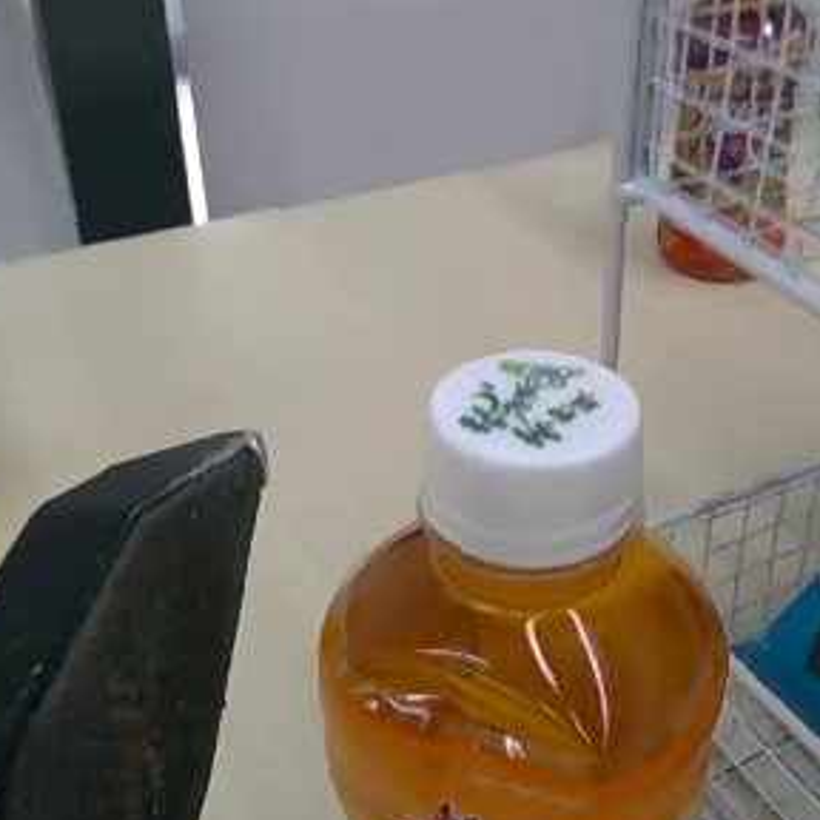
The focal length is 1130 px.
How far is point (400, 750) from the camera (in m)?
0.158
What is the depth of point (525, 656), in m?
0.156
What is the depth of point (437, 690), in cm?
15.8
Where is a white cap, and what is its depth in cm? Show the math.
Location: (533, 448)
Edges: (425, 461), (642, 461)
Apparent size = 642 - 425 = 217 px
Actual size ≈ 2.9 cm
Distance = focal length · actual size / apparent size = 1130 · 2.9 / 217 = 15.1 cm
